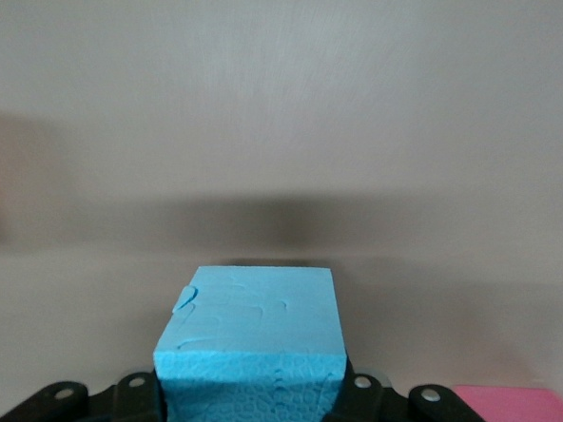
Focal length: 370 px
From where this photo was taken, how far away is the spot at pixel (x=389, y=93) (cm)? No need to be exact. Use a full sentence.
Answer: The spot at pixel (x=389, y=93) has a depth from the camera of 19 cm.
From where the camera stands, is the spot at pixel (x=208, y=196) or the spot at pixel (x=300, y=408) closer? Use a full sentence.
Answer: Comparing how far the spot at pixel (x=208, y=196) and the spot at pixel (x=300, y=408) are from the camera, the nearer is the spot at pixel (x=300, y=408).
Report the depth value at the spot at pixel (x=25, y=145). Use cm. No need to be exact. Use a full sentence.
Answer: In camera coordinates, the spot at pixel (x=25, y=145) has a depth of 20 cm.
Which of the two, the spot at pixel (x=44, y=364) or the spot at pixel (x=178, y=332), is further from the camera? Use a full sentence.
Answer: As for the spot at pixel (x=44, y=364) and the spot at pixel (x=178, y=332), the farther away is the spot at pixel (x=44, y=364).
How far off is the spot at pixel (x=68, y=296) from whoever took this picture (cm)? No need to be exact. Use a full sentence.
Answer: Looking through the camera, the spot at pixel (x=68, y=296) is about 21 cm away.
